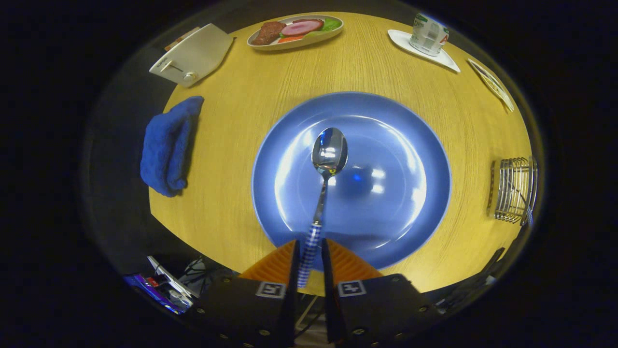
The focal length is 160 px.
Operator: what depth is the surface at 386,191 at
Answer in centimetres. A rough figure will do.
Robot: Somewhere near 15 centimetres.
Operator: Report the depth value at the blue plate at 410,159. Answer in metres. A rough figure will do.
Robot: Maybe 0.15 metres.
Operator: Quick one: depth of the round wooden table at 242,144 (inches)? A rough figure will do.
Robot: It's roughly 8 inches from the lens.
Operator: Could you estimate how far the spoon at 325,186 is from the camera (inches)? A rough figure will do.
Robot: Maybe 6 inches.
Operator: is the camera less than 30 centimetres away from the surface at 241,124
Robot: Yes.
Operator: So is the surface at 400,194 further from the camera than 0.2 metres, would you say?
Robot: No.
